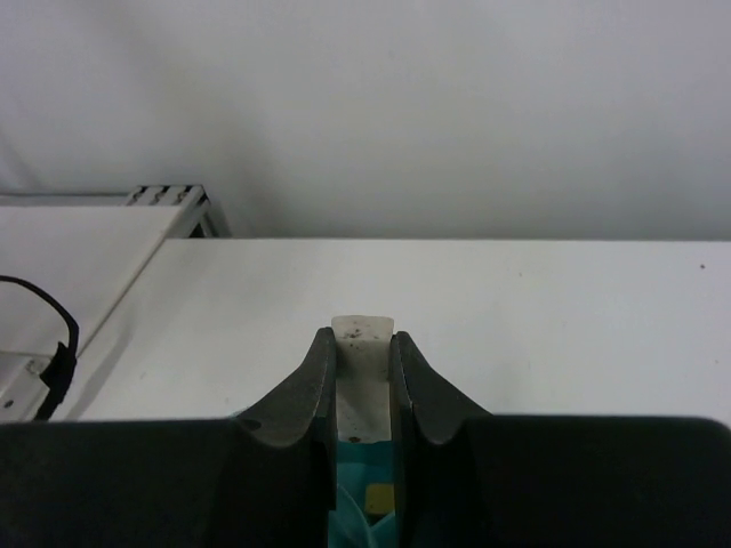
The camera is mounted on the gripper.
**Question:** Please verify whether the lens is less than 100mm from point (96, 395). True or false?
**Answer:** false

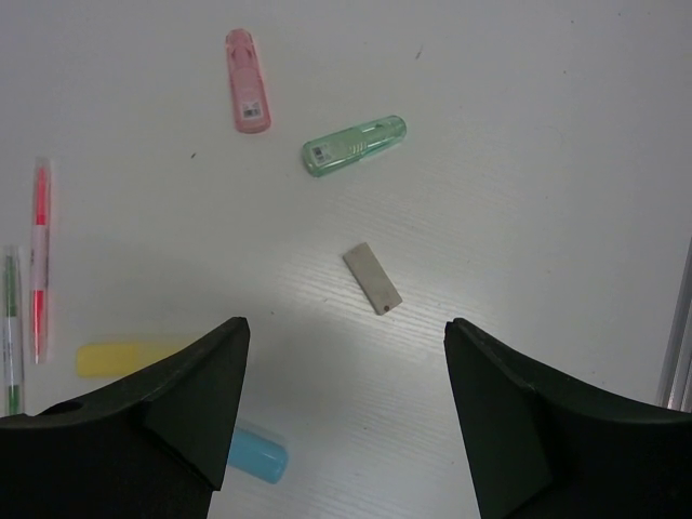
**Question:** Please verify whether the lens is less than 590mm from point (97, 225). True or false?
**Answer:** true

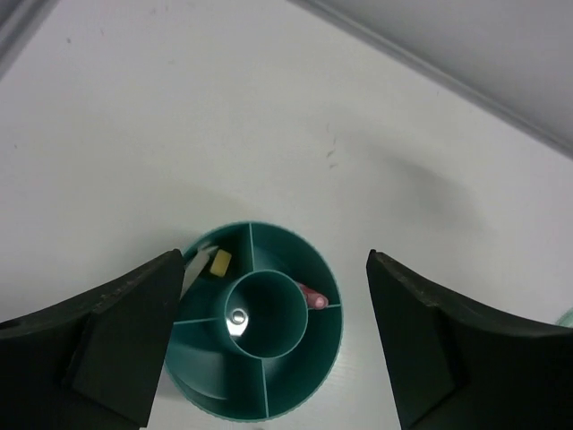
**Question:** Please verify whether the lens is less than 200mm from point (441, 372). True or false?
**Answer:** true

